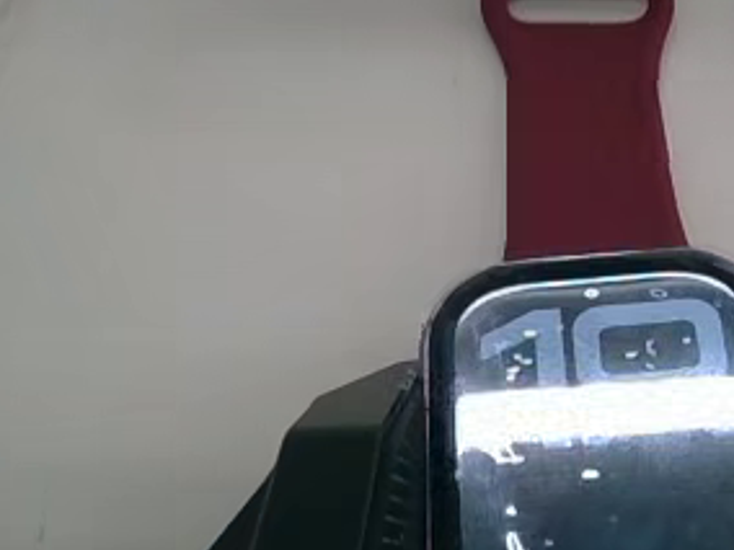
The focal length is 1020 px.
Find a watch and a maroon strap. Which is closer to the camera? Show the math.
Watch: pixel (624, 517), depth ≈ 8.6 cm
Maroon strap: pixel (590, 182), depth ≈ 12.5 cm
Compare the depths: 8.6 < 12.5
Closer to the camera: watch
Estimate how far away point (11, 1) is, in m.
0.147
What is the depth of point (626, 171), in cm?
12.6
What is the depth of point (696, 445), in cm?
8.9
